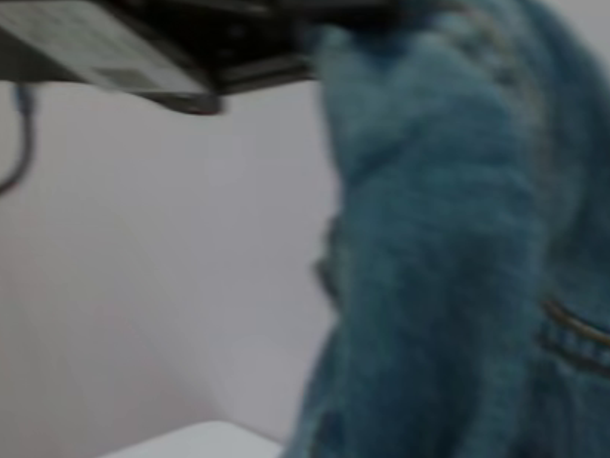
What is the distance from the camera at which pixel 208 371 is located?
705mm

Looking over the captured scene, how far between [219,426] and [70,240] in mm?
218

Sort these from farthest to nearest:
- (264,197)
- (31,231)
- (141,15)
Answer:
(31,231)
(264,197)
(141,15)

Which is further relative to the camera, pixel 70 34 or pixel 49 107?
pixel 49 107

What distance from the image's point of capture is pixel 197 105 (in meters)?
0.20

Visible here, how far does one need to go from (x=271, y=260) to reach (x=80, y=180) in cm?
23.3

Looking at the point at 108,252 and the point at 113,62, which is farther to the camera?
the point at 108,252

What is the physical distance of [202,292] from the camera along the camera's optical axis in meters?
0.68

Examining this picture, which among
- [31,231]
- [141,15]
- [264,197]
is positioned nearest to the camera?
[141,15]

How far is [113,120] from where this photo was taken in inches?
27.77

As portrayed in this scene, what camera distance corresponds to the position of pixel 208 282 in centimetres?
67.3

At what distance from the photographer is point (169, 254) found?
2.297 ft

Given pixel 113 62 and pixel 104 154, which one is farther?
pixel 104 154

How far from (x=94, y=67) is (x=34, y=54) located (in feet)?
0.04

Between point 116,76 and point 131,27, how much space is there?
0.03 meters

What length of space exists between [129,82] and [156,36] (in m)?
0.03

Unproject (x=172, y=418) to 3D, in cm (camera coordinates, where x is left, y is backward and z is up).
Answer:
(11.4, -76.2, -16.2)

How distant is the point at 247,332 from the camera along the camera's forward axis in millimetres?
655

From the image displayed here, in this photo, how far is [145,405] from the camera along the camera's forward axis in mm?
788

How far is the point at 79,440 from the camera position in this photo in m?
0.90

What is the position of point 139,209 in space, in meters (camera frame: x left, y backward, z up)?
(0.130, -0.712, 0.015)

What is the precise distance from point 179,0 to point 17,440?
939 millimetres

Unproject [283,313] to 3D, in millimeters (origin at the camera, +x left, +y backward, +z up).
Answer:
(15, -617, -58)
